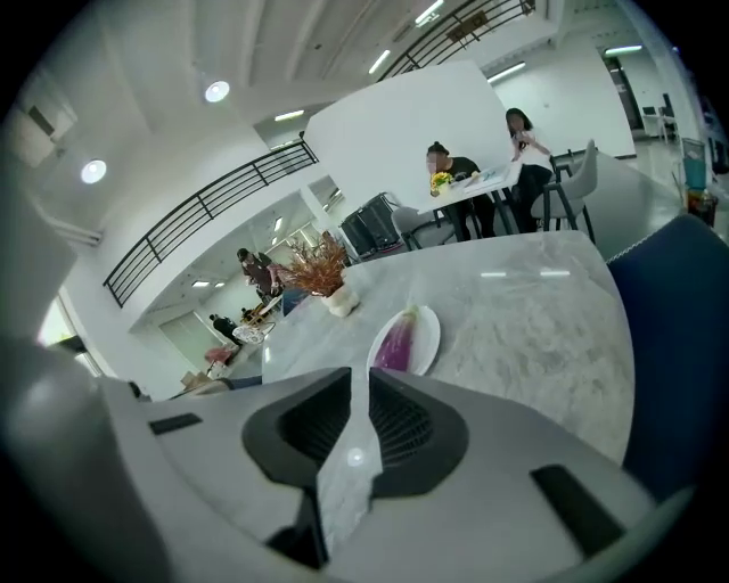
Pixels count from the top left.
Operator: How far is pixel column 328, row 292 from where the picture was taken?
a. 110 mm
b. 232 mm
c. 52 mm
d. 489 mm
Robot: d
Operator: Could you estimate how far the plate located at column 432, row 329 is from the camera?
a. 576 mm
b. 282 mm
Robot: b
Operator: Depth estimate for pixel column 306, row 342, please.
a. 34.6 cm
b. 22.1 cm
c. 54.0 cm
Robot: c
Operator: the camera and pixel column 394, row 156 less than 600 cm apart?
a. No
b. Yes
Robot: b
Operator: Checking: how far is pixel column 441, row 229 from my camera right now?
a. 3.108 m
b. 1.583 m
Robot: b
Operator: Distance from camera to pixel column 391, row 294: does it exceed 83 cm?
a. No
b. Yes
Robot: a
